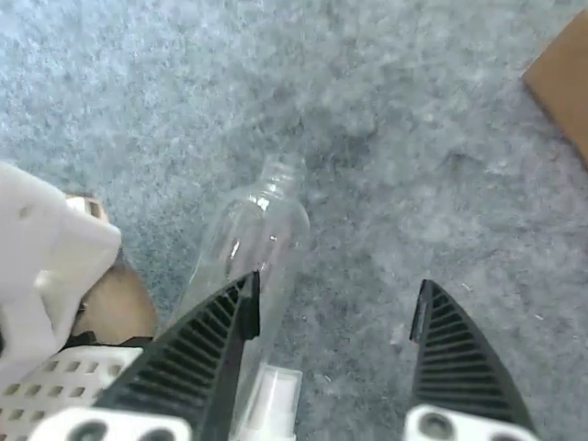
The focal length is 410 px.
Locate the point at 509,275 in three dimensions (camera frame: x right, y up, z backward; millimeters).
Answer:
(97, -25, -195)

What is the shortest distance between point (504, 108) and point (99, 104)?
21.8 centimetres

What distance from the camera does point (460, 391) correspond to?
3.39 inches

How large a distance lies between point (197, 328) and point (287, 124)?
0.460ft

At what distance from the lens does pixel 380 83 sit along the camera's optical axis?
0.226 m

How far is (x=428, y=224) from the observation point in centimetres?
20.2

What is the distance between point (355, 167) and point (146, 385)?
15.2 centimetres

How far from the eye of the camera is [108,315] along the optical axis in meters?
0.195

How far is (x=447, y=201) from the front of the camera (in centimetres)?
20.5

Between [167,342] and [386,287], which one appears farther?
[386,287]

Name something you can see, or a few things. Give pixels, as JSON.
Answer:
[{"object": "clear bottle", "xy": [259, 231]}]

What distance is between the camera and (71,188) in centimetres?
21.4

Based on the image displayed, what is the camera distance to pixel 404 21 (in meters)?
0.239

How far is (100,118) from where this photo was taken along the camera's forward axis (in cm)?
22.6

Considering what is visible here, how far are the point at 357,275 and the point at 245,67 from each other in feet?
0.430

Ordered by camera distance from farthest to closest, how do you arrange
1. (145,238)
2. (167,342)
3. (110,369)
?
(145,238) > (110,369) > (167,342)

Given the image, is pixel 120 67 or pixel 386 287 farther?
pixel 120 67

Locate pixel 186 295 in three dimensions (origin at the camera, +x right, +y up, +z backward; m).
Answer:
(-0.055, -0.035, -0.196)
